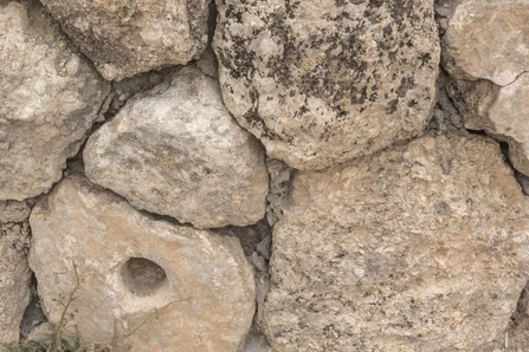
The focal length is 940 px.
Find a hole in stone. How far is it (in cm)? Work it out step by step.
Location: (142, 276)
Edge pixels: (121, 268), (163, 282)
Apparent size = √((163 - 121)² + (282 - 268)²) = 44 px
True size ≈ 7.0 cm
Depth = focal length · true size / apparent size = 940 · 7.0 / 44 = 149.5 cm
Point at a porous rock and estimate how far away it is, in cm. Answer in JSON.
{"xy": [327, 49], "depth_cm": 119.7}
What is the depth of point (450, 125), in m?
1.29
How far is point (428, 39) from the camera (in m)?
1.21
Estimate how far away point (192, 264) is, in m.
1.37
